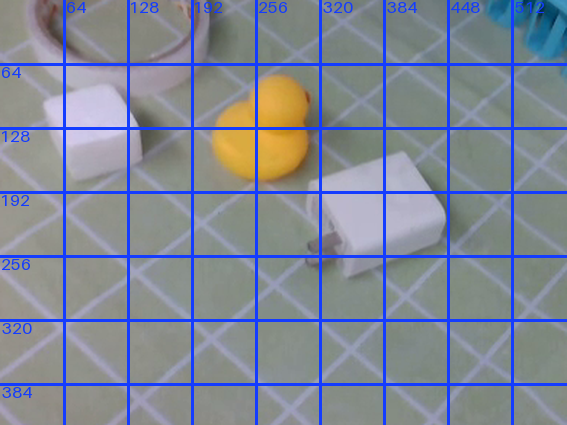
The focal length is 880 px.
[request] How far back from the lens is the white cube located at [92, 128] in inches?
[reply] Looking through the camera, the white cube located at [92, 128] is about 16 inches away.
